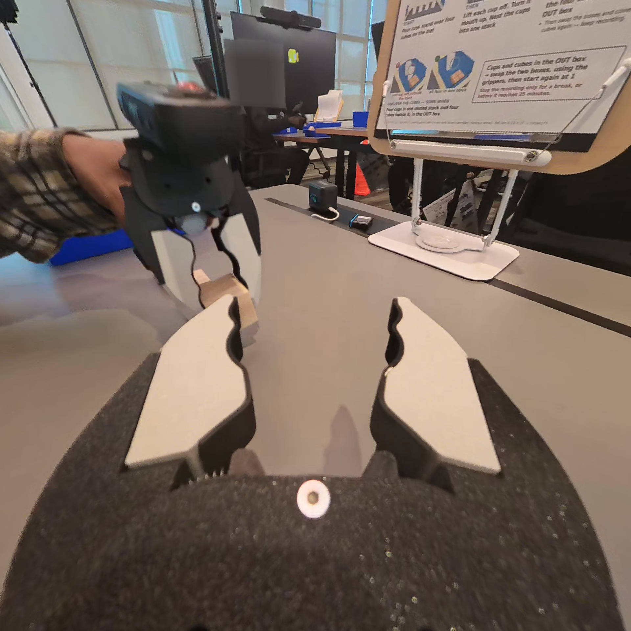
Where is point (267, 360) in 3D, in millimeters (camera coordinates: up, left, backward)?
(-46, 49, -271)

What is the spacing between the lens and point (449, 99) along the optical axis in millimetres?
358

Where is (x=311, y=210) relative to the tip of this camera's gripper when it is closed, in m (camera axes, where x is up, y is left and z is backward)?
(0.254, 0.011, -0.523)

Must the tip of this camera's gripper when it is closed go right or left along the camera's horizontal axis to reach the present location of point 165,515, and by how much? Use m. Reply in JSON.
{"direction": "left", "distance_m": 0.026}

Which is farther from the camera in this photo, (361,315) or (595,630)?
(361,315)

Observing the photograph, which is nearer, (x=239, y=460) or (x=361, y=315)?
(x=239, y=460)

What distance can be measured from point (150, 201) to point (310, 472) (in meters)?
0.23

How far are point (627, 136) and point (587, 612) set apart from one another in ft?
1.39

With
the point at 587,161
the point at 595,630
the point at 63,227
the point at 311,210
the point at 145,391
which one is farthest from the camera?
the point at 311,210

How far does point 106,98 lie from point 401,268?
5316 mm

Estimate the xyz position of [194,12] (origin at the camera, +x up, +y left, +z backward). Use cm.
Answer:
(440.4, 175.8, -385.4)

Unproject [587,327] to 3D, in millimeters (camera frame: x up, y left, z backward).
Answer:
(-14, -313, -305)

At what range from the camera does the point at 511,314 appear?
0.33 metres

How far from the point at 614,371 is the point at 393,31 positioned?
51.8cm

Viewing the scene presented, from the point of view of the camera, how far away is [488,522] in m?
0.05

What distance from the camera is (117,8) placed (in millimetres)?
3404

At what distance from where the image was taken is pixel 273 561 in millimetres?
42

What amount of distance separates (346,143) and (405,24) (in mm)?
1941

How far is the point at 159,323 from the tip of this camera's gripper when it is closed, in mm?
259

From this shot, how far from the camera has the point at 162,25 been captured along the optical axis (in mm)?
3711

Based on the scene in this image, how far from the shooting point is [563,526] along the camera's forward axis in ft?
0.16

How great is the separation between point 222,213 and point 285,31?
4928mm

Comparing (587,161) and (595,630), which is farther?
(587,161)

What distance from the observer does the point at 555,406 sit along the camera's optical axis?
0.23m

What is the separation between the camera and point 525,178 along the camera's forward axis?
43.25 inches

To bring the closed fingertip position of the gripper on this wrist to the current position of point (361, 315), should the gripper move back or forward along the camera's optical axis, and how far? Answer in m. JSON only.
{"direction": "forward", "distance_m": 0.183}

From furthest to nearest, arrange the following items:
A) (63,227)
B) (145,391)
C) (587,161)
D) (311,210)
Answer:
(311,210)
(587,161)
(63,227)
(145,391)
